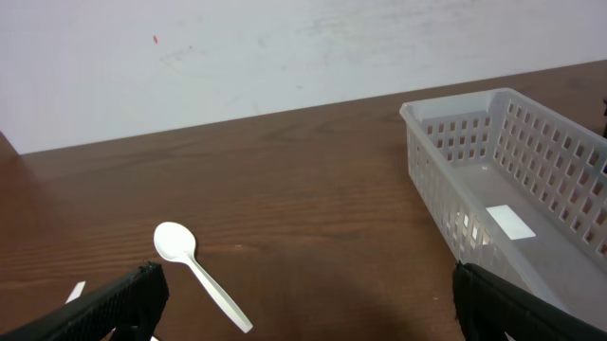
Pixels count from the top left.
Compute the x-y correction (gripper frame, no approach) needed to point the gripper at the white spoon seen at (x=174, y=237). In the gripper frame, pointing the fingers straight at the white spoon seen at (x=174, y=237) calls for a shift of 14.3 cm to the left and 13.9 cm down.
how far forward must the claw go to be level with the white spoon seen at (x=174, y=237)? Approximately 19.5 cm.
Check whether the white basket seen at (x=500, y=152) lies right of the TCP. Yep
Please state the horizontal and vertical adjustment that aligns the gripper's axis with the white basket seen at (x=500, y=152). It's 22.7 cm to the right and 6.6 cm down in the gripper's frame.
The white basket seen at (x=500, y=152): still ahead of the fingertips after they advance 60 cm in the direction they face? Nope
